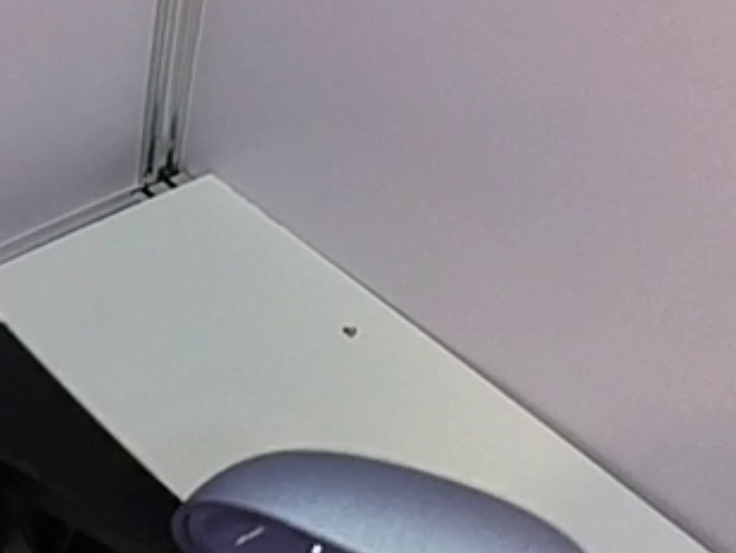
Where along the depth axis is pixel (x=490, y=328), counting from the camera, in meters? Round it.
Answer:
0.66 meters.
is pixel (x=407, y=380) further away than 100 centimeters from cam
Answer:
No.
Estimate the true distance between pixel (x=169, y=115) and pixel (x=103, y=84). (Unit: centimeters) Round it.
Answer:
9 centimeters.
